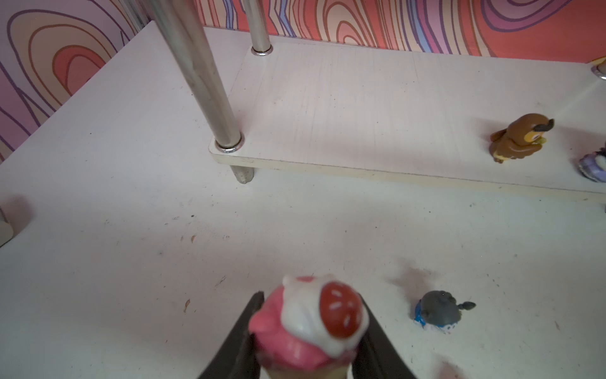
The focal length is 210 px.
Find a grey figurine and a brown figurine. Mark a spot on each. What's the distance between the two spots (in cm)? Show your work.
Grey figurine: pixel (439, 311), depth: about 17.4 cm
Brown figurine: pixel (518, 137), depth: about 18.7 cm
Gap across the image: about 15.7 cm
Depth gap = 18.7 - 17.4 = 1.3 cm
Straight-line distance = sqrt(gap across the image^2 + depth gap^2) = sqrt(15.7^2 + 1.3^2) = 15.8 cm
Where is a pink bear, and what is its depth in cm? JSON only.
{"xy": [305, 324], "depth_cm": 5.7}
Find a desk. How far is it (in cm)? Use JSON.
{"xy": [114, 230], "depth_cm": 24.6}
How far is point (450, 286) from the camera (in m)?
0.22
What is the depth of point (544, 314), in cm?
20.8
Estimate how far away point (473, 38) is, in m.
0.41
